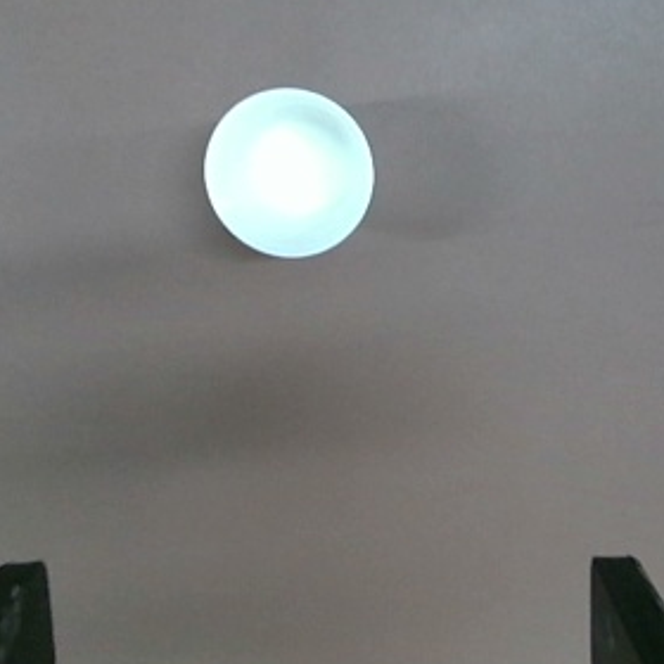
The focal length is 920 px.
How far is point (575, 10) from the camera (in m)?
0.48
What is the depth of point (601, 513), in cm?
51.5
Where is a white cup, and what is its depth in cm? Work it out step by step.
Pixel: (288, 157)
Edges: (289, 88), (289, 257)
Size in pixels = 257 − 88 = 169 px
Physical size ≈ 7.7 cm
Depth = focal length × physical size ÷ size in pixels = 920 × 7.7 ÷ 169 = 41.9 cm
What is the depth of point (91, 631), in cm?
53.0
